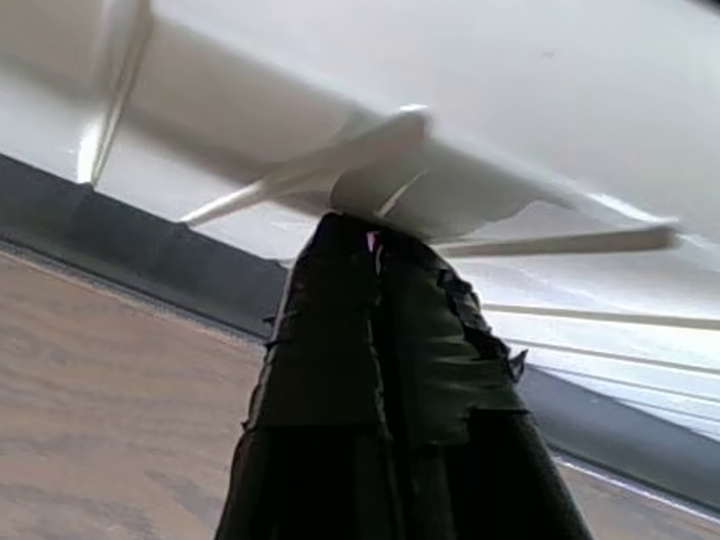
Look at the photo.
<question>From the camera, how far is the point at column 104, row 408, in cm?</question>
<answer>47.0</answer>
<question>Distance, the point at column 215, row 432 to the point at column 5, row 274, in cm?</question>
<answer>12.3</answer>
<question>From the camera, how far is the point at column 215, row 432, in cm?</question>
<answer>48.5</answer>
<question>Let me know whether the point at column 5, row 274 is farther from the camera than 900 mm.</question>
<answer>Nope.</answer>
